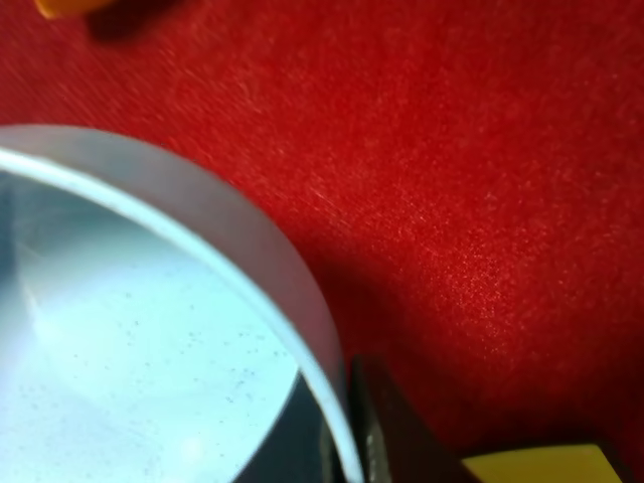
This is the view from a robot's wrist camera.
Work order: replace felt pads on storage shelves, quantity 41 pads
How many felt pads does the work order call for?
41 pads
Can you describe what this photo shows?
A pale, rounded object that looks like a bowl or cup fills the left side of this close-up, with its curved rim in view. Behind it is a red, fabric-like surface. Small parts of yellow or orange objects show at the top left and bottom right, and there is something dark along the bottom.
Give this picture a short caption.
Pale rounded object over a red surface
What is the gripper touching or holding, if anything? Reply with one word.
Bowl
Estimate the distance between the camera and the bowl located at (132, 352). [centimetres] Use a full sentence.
From the viewpoint of this photo, the bowl located at (132, 352) is 14.3 centimetres away.
